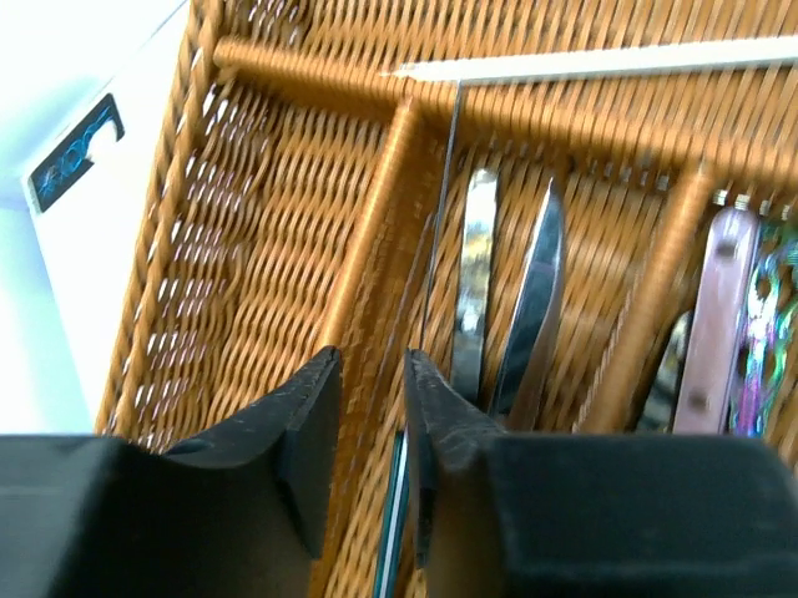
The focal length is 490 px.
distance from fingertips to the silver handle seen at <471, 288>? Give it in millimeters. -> 60
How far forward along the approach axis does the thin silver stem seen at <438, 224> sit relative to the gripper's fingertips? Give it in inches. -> 2.6
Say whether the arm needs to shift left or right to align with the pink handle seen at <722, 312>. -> right
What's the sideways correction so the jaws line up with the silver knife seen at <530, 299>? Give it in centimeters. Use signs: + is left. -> -5.7
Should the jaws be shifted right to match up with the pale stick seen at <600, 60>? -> yes
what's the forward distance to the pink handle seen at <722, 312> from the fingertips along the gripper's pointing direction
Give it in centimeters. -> 0.8
